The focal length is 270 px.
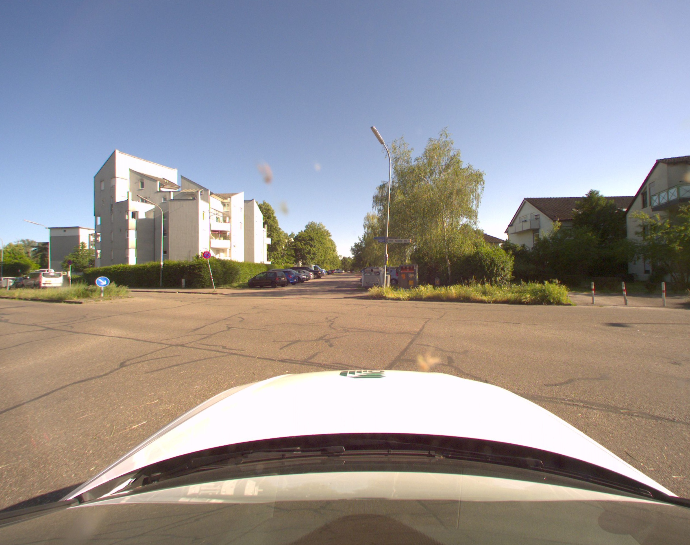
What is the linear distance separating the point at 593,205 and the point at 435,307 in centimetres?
2891

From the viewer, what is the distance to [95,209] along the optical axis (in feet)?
148

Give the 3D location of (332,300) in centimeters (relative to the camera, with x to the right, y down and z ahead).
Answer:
(-66, 149, 1494)

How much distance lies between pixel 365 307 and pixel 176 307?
8.57 metres

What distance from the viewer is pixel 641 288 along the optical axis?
648 inches

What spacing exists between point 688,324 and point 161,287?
3529 cm

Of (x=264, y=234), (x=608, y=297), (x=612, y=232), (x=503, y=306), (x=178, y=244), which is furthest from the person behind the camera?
(x=264, y=234)

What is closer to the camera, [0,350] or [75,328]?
[0,350]

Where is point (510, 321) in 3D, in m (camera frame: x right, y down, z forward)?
(4.76, 1.37, 7.65)

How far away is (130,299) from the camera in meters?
17.0

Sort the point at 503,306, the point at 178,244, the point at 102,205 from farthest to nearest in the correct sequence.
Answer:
1. the point at 102,205
2. the point at 178,244
3. the point at 503,306

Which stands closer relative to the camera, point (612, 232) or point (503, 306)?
point (503, 306)

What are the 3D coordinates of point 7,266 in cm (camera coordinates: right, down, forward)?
(-6345, -119, 5498)

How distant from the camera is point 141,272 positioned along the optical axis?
3062 centimetres

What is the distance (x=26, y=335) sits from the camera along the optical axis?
7.89m

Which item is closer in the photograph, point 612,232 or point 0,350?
point 0,350

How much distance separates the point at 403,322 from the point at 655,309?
10.3 meters

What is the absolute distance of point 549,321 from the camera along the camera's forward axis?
24.2 feet

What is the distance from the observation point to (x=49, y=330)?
8572mm

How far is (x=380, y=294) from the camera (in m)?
15.5

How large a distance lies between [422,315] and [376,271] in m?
10.3

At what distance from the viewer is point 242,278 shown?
110 feet

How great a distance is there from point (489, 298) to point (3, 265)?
80.4 meters
